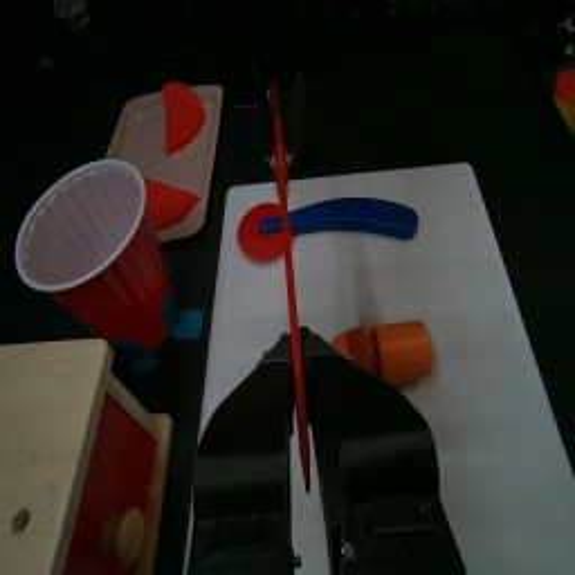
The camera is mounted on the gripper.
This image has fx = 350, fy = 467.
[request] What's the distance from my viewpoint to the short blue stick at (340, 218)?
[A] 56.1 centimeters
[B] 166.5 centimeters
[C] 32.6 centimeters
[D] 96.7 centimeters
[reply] [C]
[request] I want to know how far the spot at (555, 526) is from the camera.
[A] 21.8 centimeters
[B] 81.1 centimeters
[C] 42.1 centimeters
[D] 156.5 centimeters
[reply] [A]
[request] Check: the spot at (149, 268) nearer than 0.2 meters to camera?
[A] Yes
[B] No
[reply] [B]
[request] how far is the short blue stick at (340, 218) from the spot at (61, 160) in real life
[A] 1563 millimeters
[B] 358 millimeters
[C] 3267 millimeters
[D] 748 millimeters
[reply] [B]
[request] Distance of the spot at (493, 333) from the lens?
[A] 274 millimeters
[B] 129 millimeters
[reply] [A]
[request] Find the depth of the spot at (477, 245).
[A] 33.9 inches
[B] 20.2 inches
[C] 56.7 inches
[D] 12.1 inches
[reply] [D]
